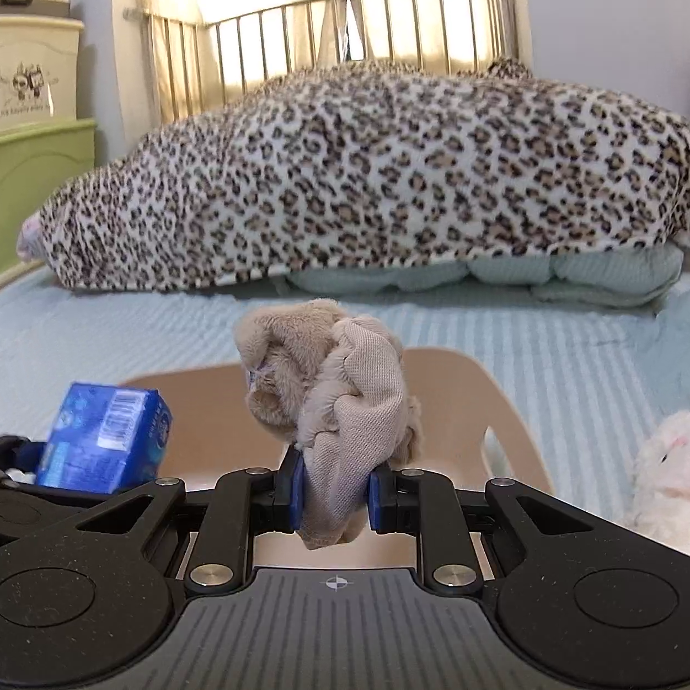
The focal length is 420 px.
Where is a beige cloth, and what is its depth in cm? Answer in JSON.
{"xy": [324, 374], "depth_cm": 12.1}
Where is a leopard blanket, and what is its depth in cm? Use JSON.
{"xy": [354, 163], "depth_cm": 54.2}
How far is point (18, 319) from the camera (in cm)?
73.9
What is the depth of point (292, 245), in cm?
62.4
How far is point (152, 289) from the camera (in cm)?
75.0
